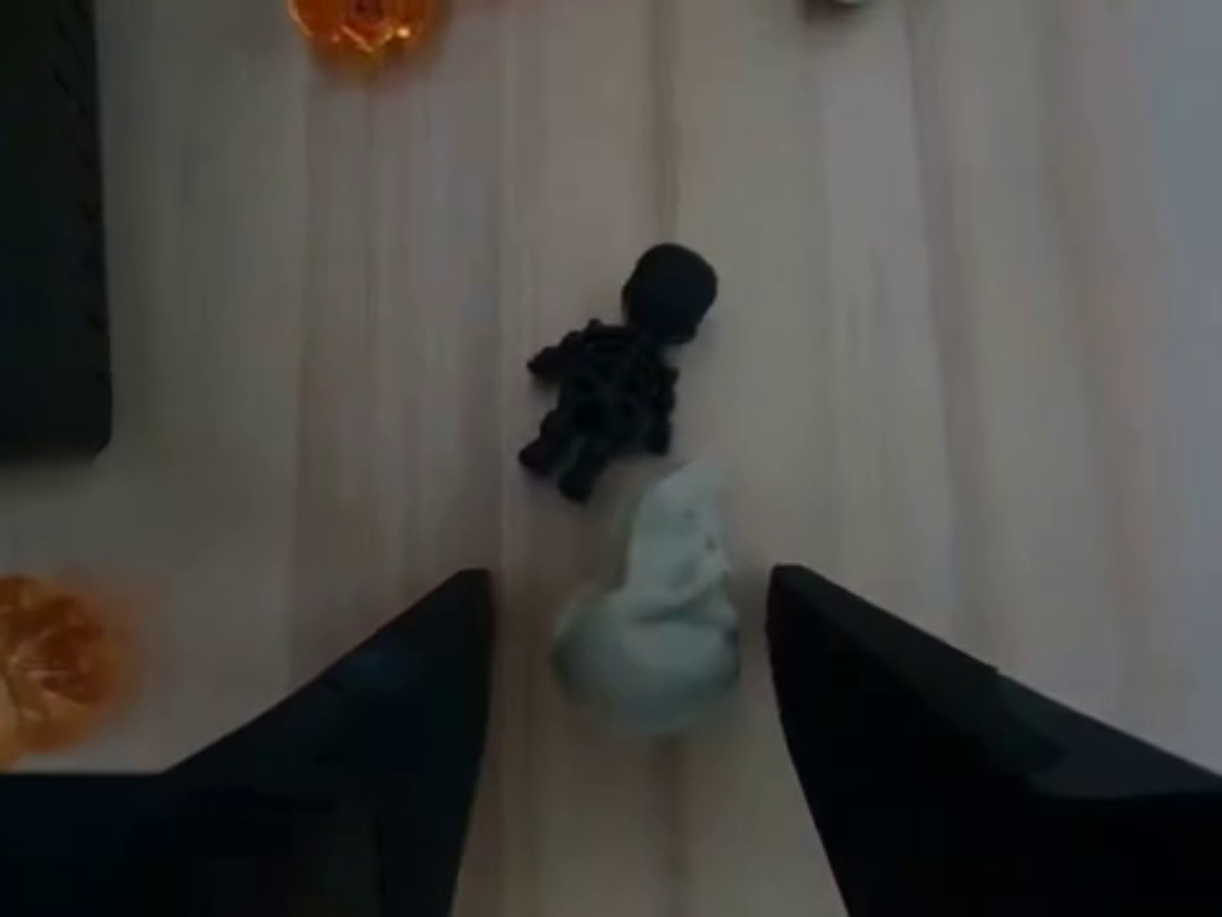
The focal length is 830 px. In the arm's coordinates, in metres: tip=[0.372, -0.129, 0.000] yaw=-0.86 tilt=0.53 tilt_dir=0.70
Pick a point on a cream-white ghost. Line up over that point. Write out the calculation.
Cream-white ghost: pixel (655, 625)
Spot straight below the gripper: (626, 605)
Offset right in the image ≈ 0.001 m
Offset up in the image ≈ -0.002 m
Image right, in the arm's axes = (cos(yaw), sin(yaw)) = (cos(-0.86), sin(-0.86)) = (0.652, -0.758)
Image up, in the arm's axes = (-sin(yaw), cos(yaw)) = (0.758, 0.652)
Move = offset right × image right + offset up × image up = 0.001 × (0.652, -0.758) + (-0.002) × (0.758, 0.652) = (-0.001, -0.002) m
New position = tip + move = (0.372, -0.129) + (-0.001, -0.002) = (0.371, -0.131) m
Distance to move = √((-0.001)² + (-0.002)²) = 0.002 m
Lined up to begin with (within 0.02 m)? 0.002 < 0.02, so yes
